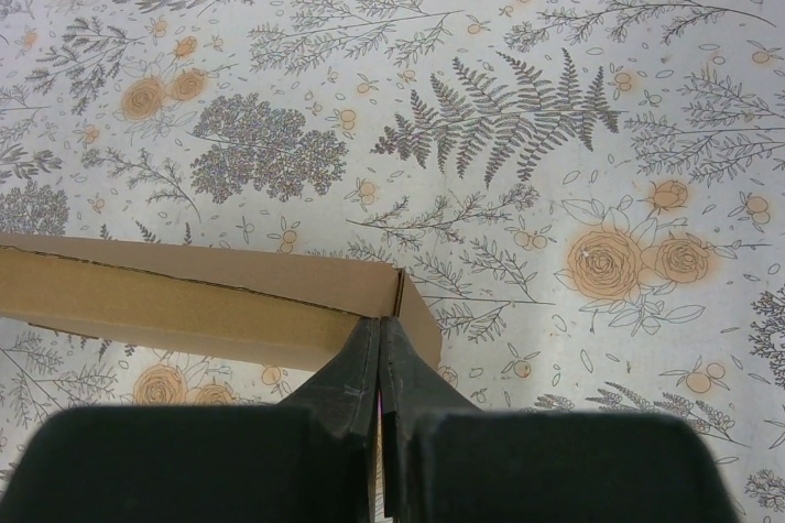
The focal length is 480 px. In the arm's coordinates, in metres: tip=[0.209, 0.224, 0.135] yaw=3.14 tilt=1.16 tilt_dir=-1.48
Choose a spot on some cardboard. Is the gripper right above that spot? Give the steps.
Cardboard: pixel (257, 307)
Where the gripper would land: (433, 364)
Offset right in the image: about -0.043 m
Offset up in the image: about 0.009 m
Image right, in the arm's axes = (cos(yaw), sin(yaw)) = (cos(3.14), sin(3.14)) = (-1.000, 0.002)
Image up, in the arm's axes = (-sin(yaw), cos(yaw)) = (-0.002, -1.000)
Move = offset right * image right + offset up * image up = -0.043 * (-1.000, 0.002) + 0.009 * (-0.002, -1.000) = (0.043, -0.009) m
New position = tip + move = (0.209, 0.224) + (0.043, -0.009) = (0.252, 0.215) m
Distance to move = sqrt(0.043^2 + (-0.009)^2) = 0.044 m
Lined up (within 0.02 m)? 0.044 >= 0.02, so no
